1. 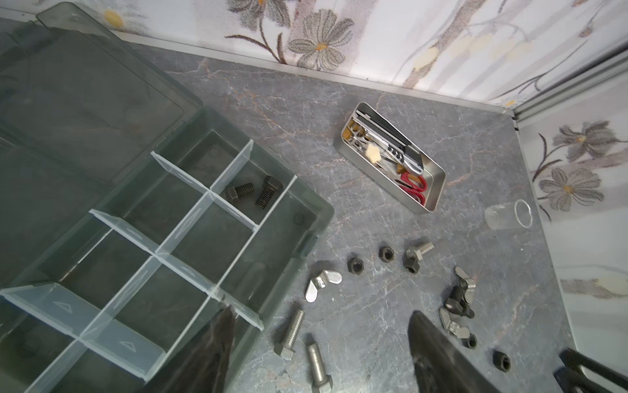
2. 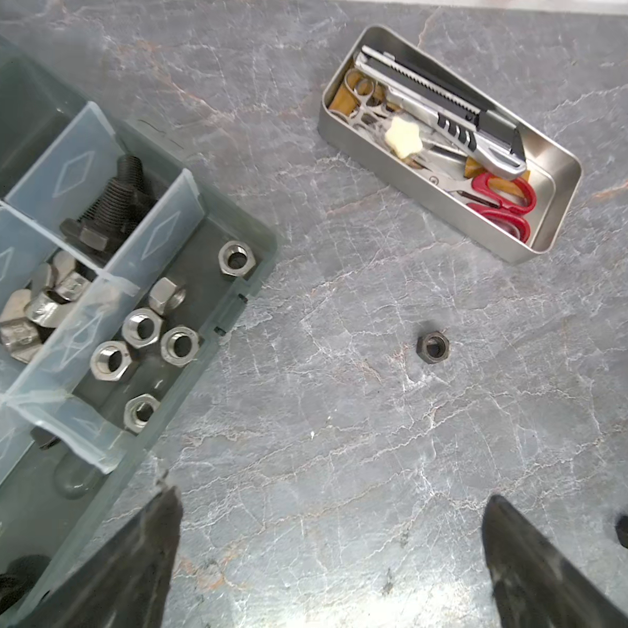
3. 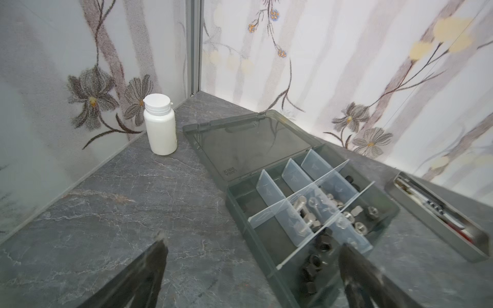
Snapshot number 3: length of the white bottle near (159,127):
112 mm
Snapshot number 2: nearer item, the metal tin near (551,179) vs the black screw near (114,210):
the black screw
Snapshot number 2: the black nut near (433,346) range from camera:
264 mm
